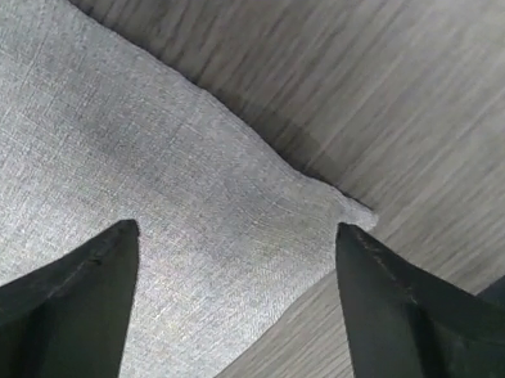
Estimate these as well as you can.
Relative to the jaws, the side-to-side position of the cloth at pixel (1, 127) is 7.1 cm left.
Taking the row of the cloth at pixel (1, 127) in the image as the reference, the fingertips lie below it.
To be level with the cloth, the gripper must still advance 2.5 cm.
